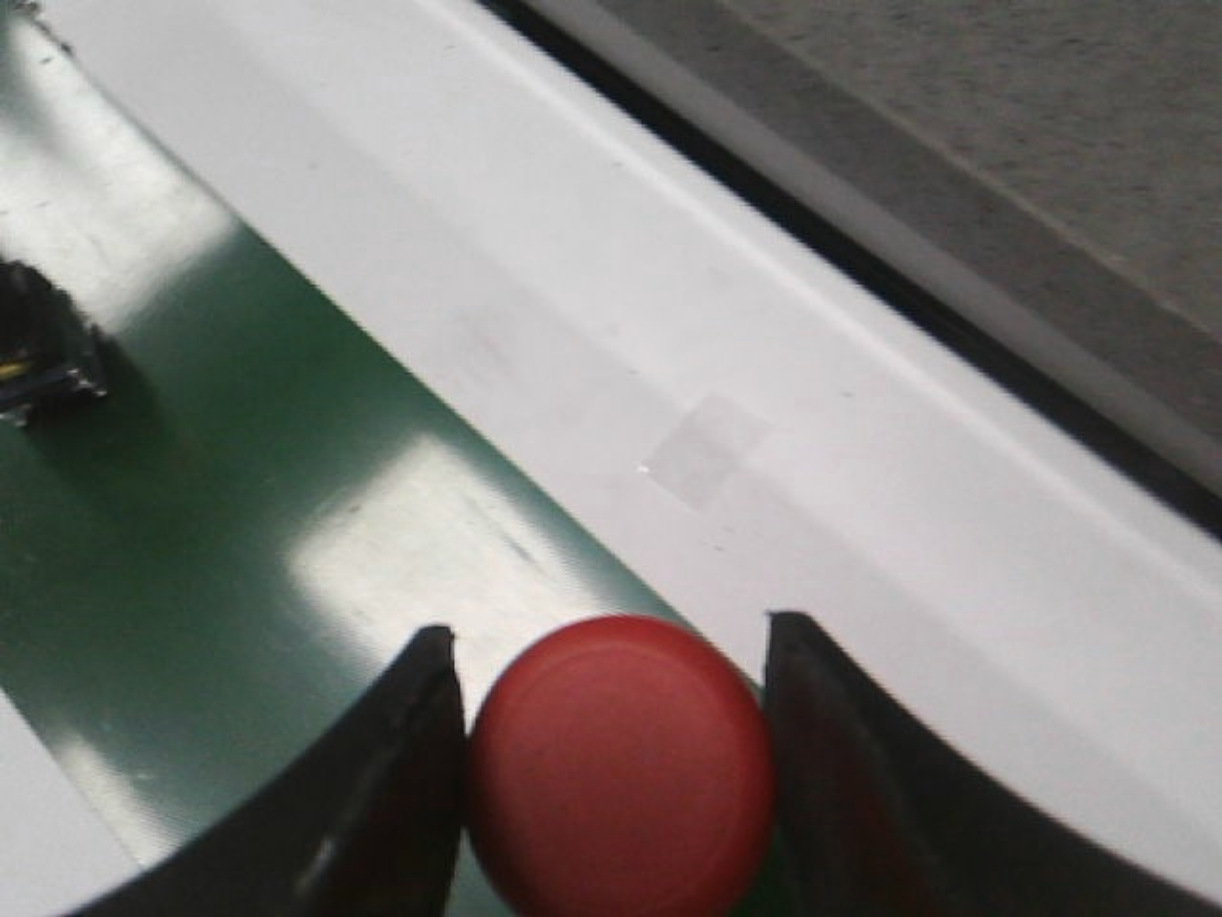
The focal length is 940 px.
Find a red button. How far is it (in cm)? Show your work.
Location: (621, 791)
Endpoints: (470, 766), (770, 766)
Size in pixels = 770 - 470 = 300 px
Actual size ≈ 3.3 cm
Depth = focal length × actual size / size in pixels = 940 × 3.3 / 300 = 10.3 cm
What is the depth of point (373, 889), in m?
0.072
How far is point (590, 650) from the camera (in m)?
0.108
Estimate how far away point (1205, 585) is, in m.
0.340
